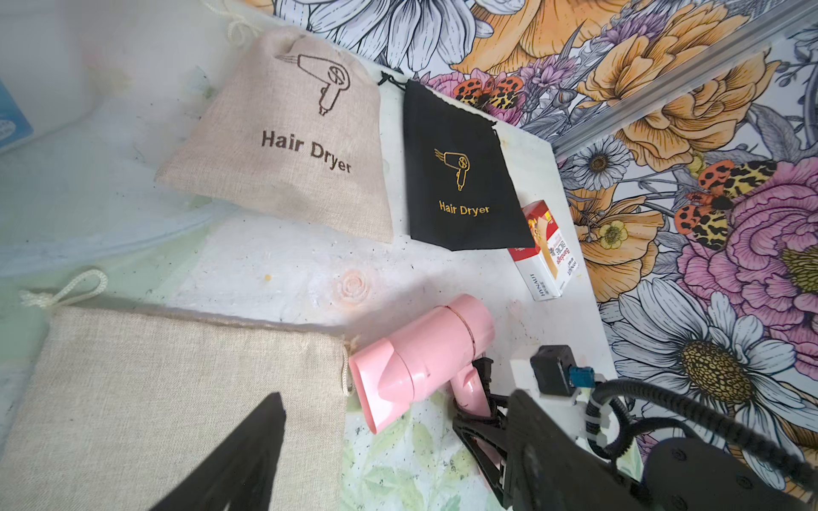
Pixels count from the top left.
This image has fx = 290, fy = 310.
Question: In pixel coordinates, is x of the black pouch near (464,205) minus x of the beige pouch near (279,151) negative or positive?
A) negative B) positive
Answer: B) positive

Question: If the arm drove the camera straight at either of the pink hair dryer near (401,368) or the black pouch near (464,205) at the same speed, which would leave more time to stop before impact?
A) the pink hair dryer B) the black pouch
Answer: B) the black pouch

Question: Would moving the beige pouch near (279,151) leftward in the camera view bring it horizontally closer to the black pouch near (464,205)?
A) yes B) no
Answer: B) no

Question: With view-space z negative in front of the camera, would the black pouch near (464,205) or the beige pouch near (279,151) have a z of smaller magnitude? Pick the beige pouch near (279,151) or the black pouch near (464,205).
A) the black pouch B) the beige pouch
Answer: B) the beige pouch

